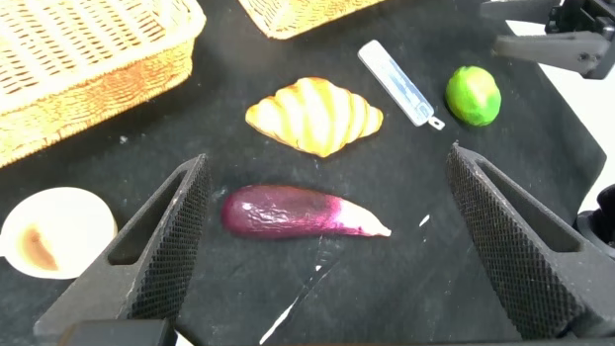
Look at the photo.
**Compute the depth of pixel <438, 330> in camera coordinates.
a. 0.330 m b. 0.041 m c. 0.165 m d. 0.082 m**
a

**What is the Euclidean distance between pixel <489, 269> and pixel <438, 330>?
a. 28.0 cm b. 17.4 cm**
a

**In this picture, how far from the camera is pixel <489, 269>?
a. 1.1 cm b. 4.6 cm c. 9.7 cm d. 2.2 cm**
c

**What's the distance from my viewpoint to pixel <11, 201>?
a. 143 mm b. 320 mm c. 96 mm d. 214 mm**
d

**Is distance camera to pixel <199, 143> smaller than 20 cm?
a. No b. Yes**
a

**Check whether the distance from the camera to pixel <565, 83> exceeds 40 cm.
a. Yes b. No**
a

